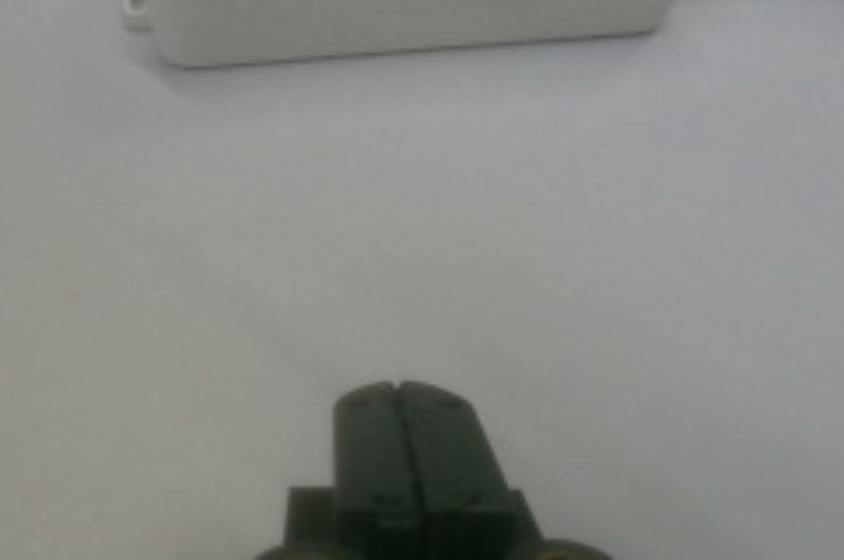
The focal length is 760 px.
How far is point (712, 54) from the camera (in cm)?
24.4
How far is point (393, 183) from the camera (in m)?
0.21
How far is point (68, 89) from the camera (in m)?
0.23
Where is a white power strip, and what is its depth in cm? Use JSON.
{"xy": [222, 19], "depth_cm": 21.7}
